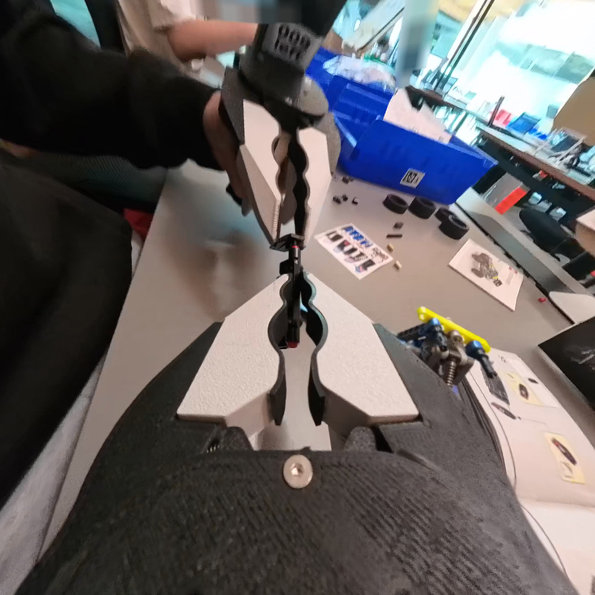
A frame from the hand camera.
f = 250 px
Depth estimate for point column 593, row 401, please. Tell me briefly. Close to 10.4 inches.
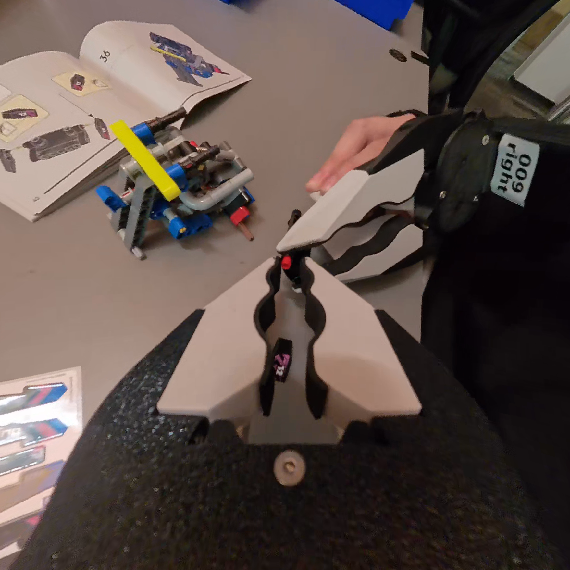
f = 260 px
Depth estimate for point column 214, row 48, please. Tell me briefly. Close to 12.1 inches.
